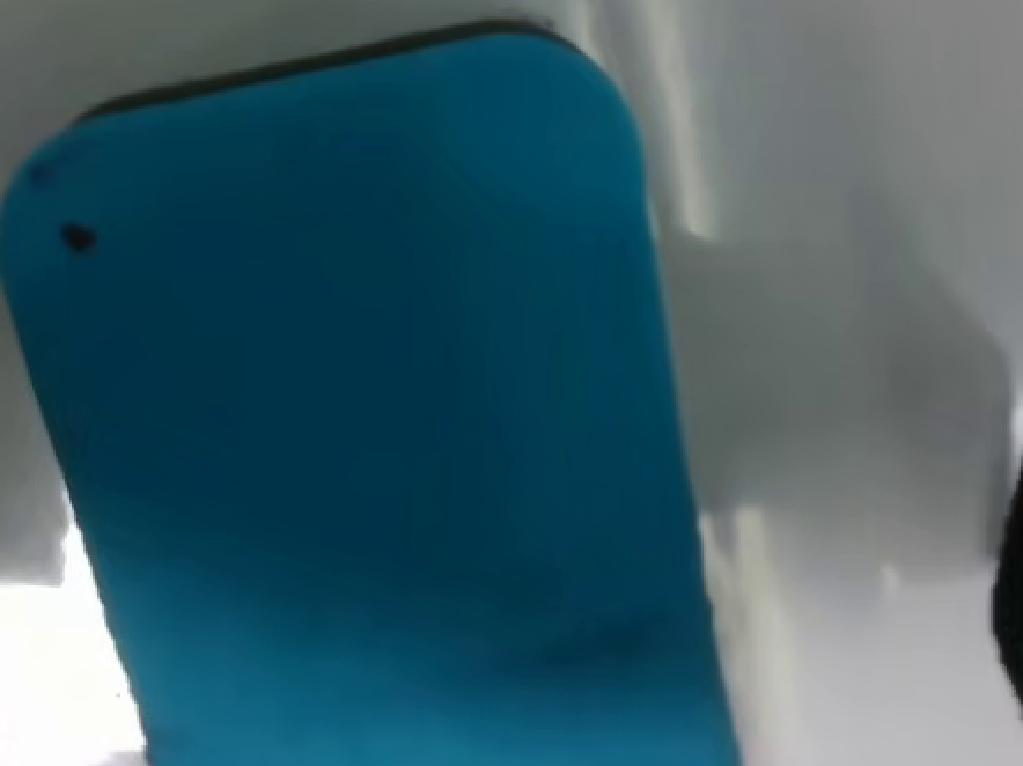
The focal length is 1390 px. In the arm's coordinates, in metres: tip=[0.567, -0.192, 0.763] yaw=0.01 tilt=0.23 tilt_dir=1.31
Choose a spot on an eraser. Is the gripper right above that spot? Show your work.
Eraser: pixel (350, 406)
Spot straight below the gripper: (443, 586)
Error right in the image ~ -0.008 m
Error up in the image ~ 0.018 m
Image right, in the arm's axes = (cos(yaw), sin(yaw)) = (cos(0.01), sin(0.01)) = (1.000, 0.010)
Image up, in the arm's axes = (-sin(yaw), cos(yaw)) = (-0.010, 1.000)
Move = error right * image right + error up * image up = -0.008 * (1.000, 0.010) + 0.018 * (-0.010, 1.000) = (-0.008, 0.018) m
Goal = tip + move = (0.567, -0.192) + (-0.008, 0.018) = (0.559, -0.174) m
Distance to move = sqrt((-0.008)**2 + 0.018**2) = 0.01970 m
Lined up (within 0.02 m)? 0.01970 < 0.02, so yes
